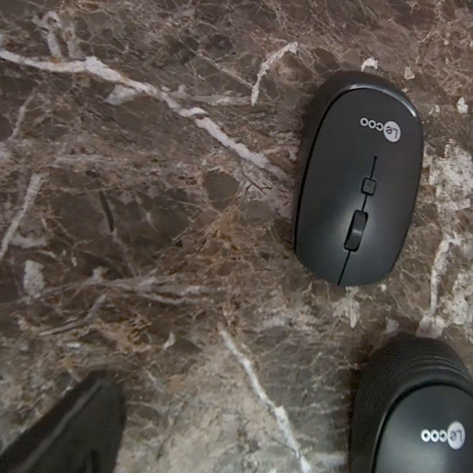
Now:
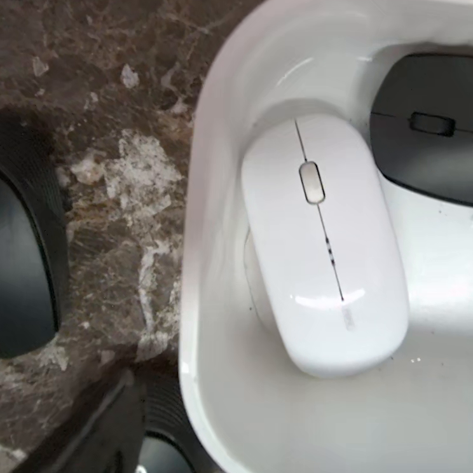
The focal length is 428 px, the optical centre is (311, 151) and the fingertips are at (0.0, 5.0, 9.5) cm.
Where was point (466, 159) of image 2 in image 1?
out of view
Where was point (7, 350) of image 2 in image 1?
[345, 276]
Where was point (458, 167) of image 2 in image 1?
out of view
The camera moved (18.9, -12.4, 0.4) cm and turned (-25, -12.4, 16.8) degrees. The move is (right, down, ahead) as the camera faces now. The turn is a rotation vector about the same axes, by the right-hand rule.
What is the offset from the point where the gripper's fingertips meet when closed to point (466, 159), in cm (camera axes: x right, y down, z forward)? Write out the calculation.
Same point in image 1: out of view, so can't triangulate
Estimated depth ≈ 16.9 cm
Right of the camera = (x - centre x) · depth / focal length = (466 - 311) · 16.9 / 428 = 6.1 cm
Down from the camera = (y - centre y) · depth / focal length = (159 - 151) · 16.9 / 428 = 0.3 cm
Offset = (right, down, depth) - fingertips = (6.1, 0.3, 16.9) - (0.0, 5.0, 9.5) = (6.1, -4.7, 7.4) cm
Between the fingers? no
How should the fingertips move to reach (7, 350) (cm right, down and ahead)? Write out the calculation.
Same point in image 1: (345, 276)
Lens distortion: small
Corrected for the turn = (345, 276) rotated by (25, 12.4, -16.8) degrees = (448, 59)
Parallax in x = 448 - 7 = 441 px
Pixels from centre = 448 - 311 = 137 px
Depth = (focal length · move right - pixels from centre · move ahead) / parallax = (428 · 18.9 - 137 · 0.4) / 441 = (8089.2 - 54.8) / 441 = 8034.4 / 441 = 18.2 cm
Right of the camera ≈ -12.9 cm
Down from the camera ≈ 7.9 cm
Offset = (right, down, depth) - fingertips = (-12.9, 7.9, 18.2) - (0.0, 5.0, 9.5) = (-12.9, 2.9, 8.7) cm
Between the fingers? no
